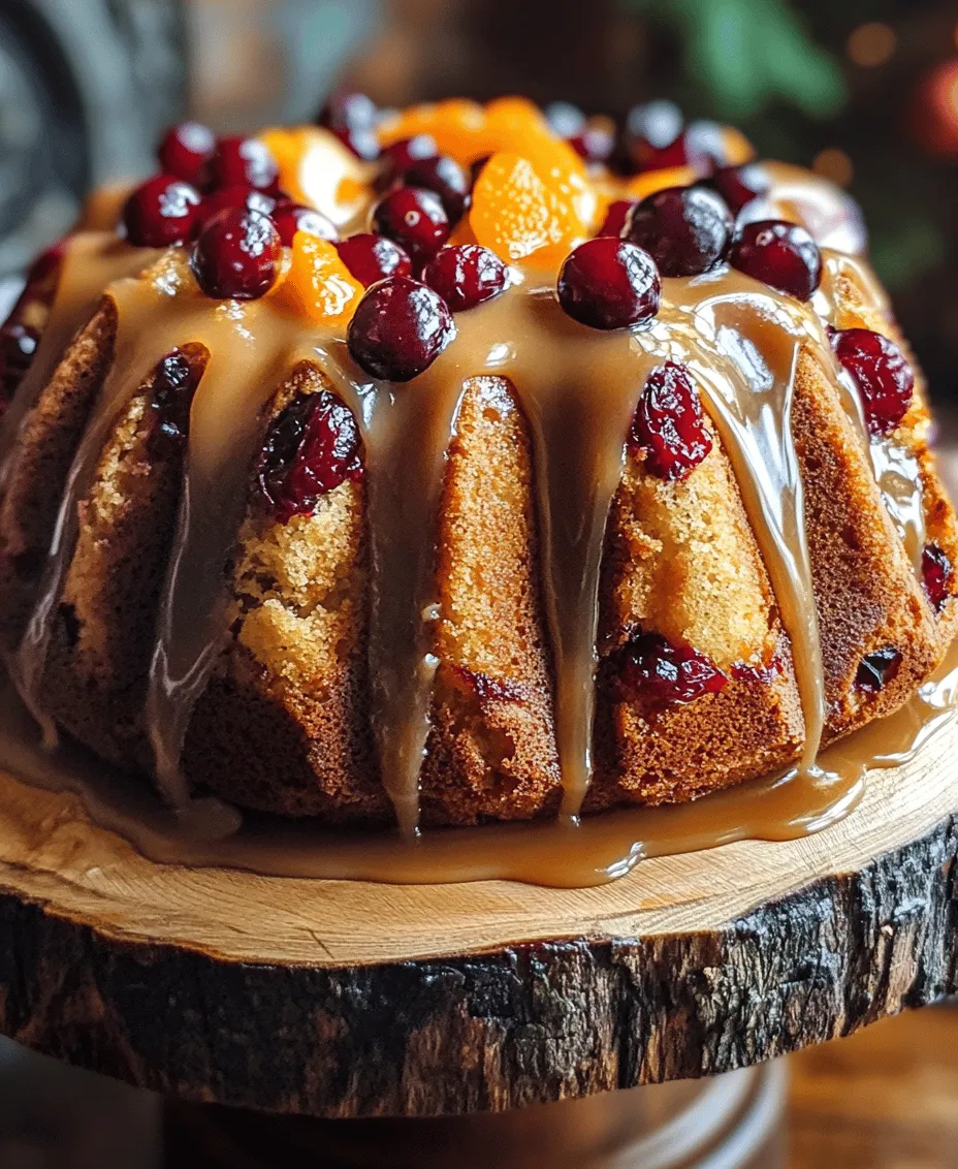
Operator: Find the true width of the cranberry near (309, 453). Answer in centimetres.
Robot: 1.5
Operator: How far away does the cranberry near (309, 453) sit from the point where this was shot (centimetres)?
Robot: 30.9
